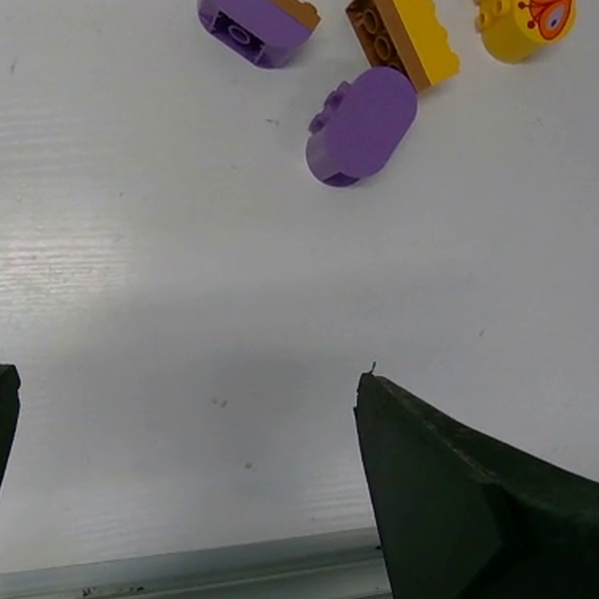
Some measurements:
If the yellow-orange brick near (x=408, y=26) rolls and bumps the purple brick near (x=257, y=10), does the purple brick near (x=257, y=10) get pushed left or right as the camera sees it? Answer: Left.
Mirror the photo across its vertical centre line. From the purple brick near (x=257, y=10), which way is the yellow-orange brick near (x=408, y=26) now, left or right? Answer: Left.
